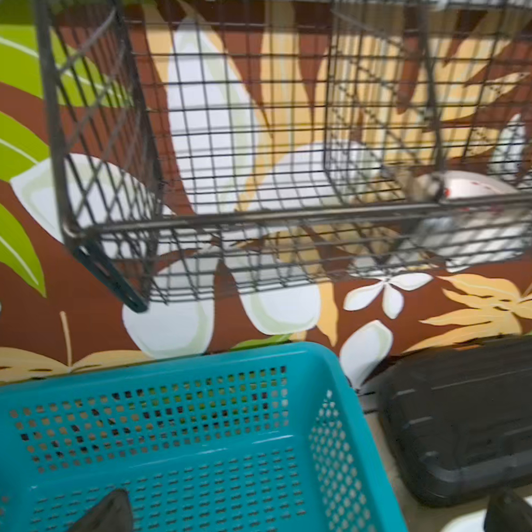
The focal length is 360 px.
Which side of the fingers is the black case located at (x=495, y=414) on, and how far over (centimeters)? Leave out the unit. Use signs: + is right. +18.4
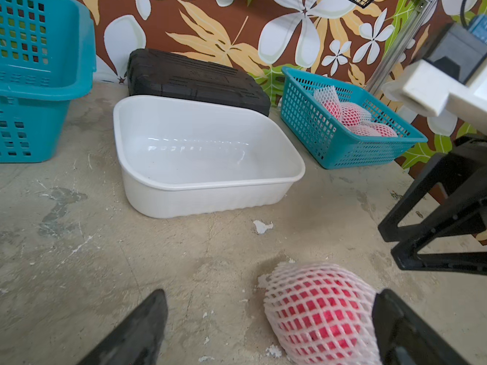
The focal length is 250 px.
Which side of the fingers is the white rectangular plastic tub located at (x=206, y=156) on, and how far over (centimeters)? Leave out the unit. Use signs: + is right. -10.4
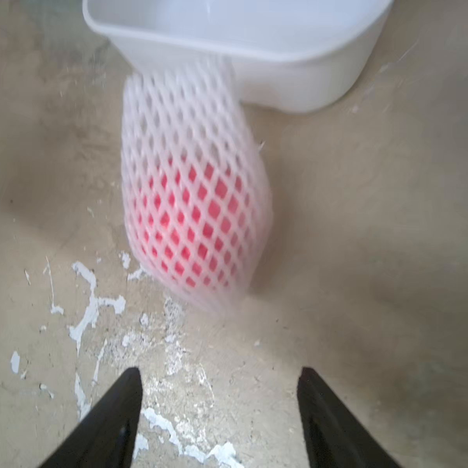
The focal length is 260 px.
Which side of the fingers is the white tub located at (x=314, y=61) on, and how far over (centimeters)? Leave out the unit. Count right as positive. +5.2
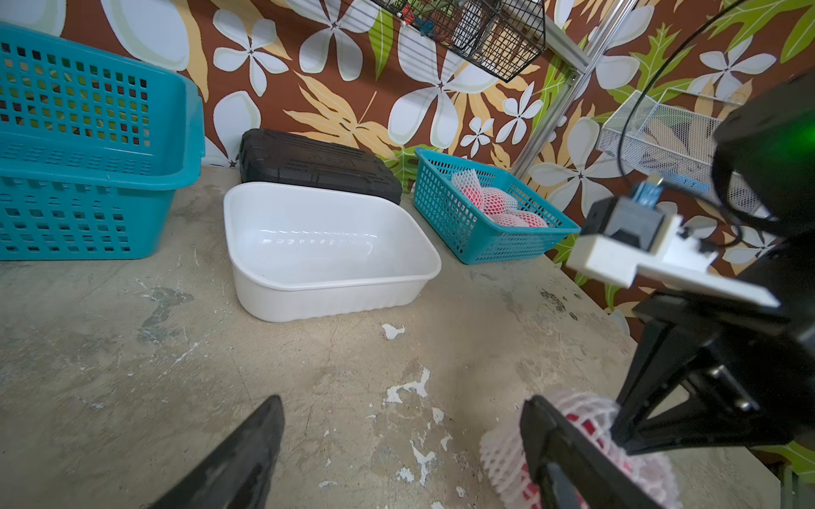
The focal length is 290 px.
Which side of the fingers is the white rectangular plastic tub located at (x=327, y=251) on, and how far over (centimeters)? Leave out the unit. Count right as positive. -10.8
